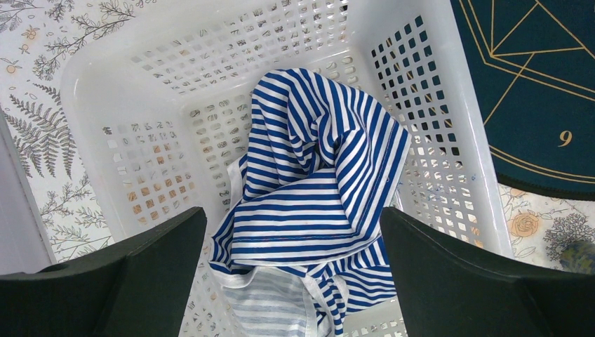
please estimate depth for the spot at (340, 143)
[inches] It's 10.0 inches away.
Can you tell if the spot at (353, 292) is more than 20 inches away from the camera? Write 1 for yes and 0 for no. 0
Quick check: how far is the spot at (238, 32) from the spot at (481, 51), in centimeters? About 22.8 centimeters.
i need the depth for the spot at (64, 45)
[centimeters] The camera is 30.1 centimeters from the spot at (64, 45).
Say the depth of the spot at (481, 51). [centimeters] The depth is 28.5 centimeters.
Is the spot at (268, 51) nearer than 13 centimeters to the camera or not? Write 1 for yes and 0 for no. 0
